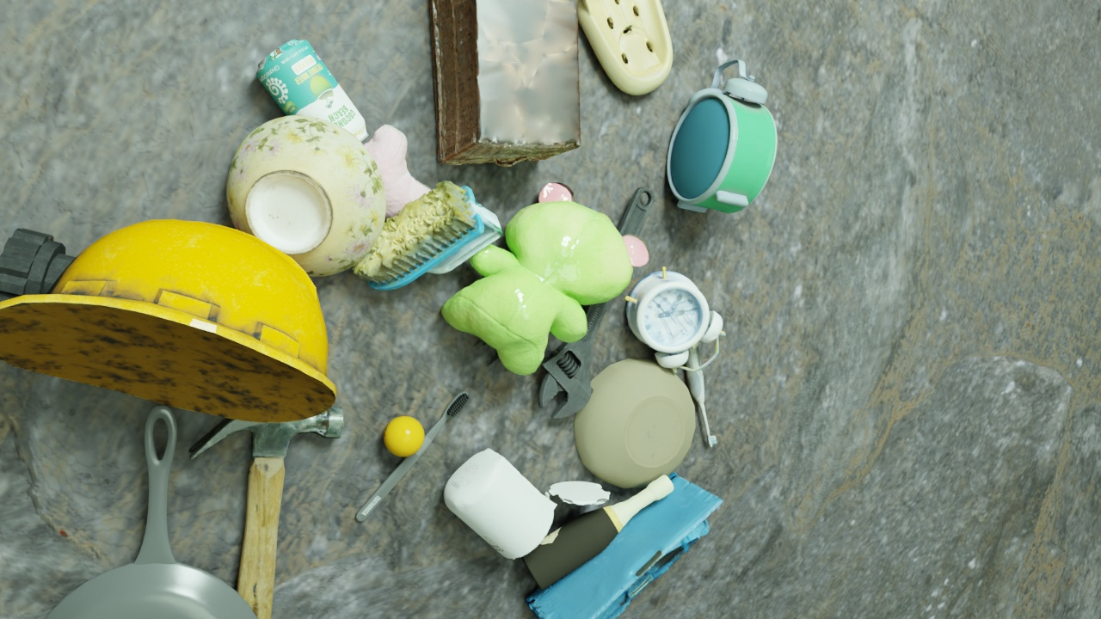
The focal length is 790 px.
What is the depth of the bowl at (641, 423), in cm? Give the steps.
Opposite edges: (634, 359), (634, 488)
Real size ≈ 14.7 cm
Apparent size = 488 - 359 = 129 px
Depth = focal length * real size / apparent size = 790 * 14.7 / 129 = 90.0 cm
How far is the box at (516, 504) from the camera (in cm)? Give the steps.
Opposite edges: (444, 488), (608, 498)
Real size ≈ 17.3 cm
Apparent size = sqrt((608 - 444)^2 + (498 - 488)^2) = 164 px
Depth = focal length * real size / apparent size = 790 * 17.3 / 164 = 83.3 cm
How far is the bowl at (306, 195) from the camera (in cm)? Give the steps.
Opposite edges: (312, 117), (312, 276)
Real size ≈ 13.8 cm
Apparent size = 276 - 117 = 159 px
Depth = focal length * real size / apparent size = 790 * 13.8 / 159 = 68.6 cm
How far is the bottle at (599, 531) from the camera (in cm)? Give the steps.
Opposite edges: (530, 573), (670, 480)
Real size ≈ 18.5 cm
Apparent size = sqrt((670 - 530)^2 + (573 - 480)^2) = 168 px
Depth = focal length * real size / apparent size = 790 * 18.5 / 168 = 87.0 cm
